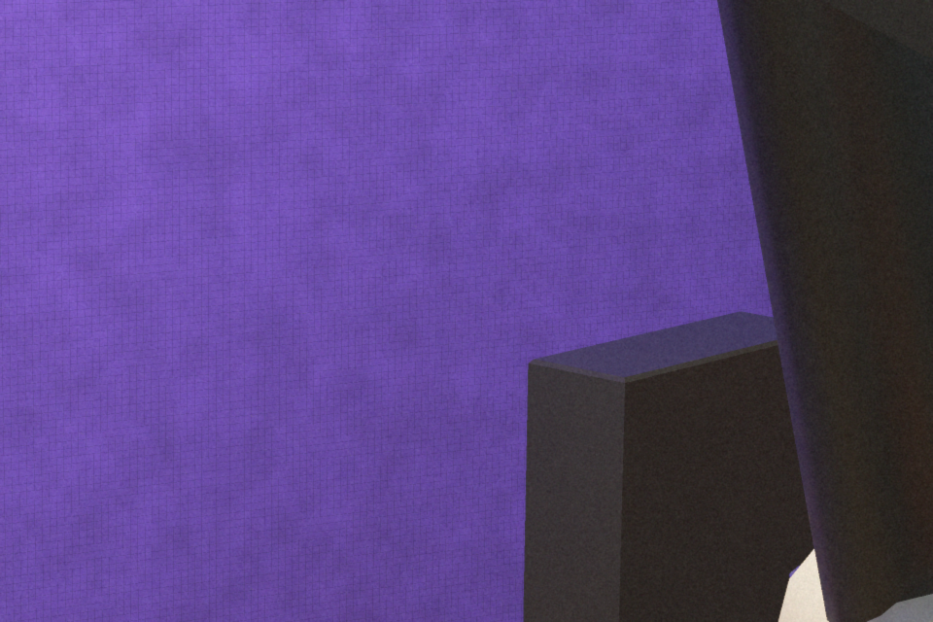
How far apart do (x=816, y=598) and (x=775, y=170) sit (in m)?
0.157

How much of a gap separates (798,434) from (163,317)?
248.0 centimetres

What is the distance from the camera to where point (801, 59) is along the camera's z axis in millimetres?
925

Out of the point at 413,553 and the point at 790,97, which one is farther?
the point at 413,553

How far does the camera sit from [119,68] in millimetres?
3344

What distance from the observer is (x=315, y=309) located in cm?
350.6

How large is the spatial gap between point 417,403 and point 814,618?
8.477 feet

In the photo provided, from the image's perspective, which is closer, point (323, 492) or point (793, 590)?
point (793, 590)

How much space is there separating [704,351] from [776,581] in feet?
0.858

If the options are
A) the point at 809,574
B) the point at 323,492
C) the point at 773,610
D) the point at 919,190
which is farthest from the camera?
the point at 323,492

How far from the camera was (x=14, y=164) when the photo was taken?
3309 millimetres

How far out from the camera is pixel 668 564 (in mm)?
2900

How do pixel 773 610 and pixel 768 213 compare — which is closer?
pixel 768 213

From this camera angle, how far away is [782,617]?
41.34 inches

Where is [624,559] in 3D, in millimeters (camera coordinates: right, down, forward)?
(144, 227, 2849)

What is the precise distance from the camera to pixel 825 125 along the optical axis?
92.7 cm

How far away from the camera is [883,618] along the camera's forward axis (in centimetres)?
96.2

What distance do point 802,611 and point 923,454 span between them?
0.338 ft

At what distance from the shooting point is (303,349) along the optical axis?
3.508 m

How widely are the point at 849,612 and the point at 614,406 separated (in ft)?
6.059

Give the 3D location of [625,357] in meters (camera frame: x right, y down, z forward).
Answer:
(0.148, 0.043, 2.900)

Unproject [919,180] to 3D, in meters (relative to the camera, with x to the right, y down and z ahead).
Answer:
(0.135, -0.039, 0.926)

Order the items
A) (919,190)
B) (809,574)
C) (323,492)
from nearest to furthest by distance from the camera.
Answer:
(919,190) < (809,574) < (323,492)
